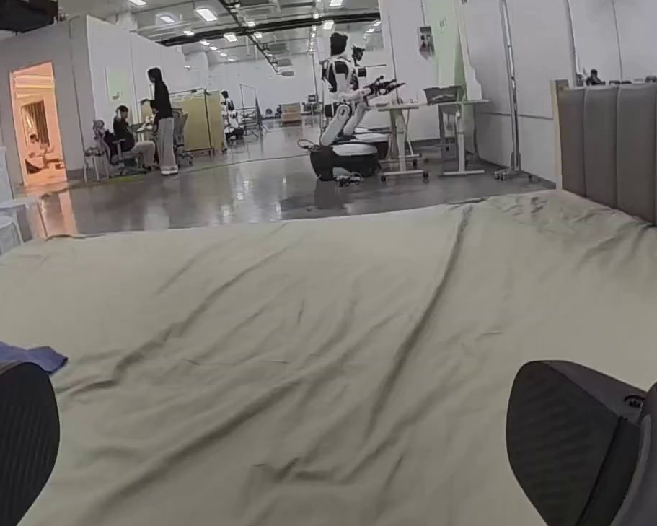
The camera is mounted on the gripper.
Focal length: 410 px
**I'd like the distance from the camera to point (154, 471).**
15.1 inches

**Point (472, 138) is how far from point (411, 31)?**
91.6 inches

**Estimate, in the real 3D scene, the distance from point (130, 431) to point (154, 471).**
3.1 inches

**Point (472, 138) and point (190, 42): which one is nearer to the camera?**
Point (472, 138)

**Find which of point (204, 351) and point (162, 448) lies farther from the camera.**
Point (204, 351)

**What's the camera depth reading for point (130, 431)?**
17.3 inches

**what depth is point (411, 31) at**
219.3 inches

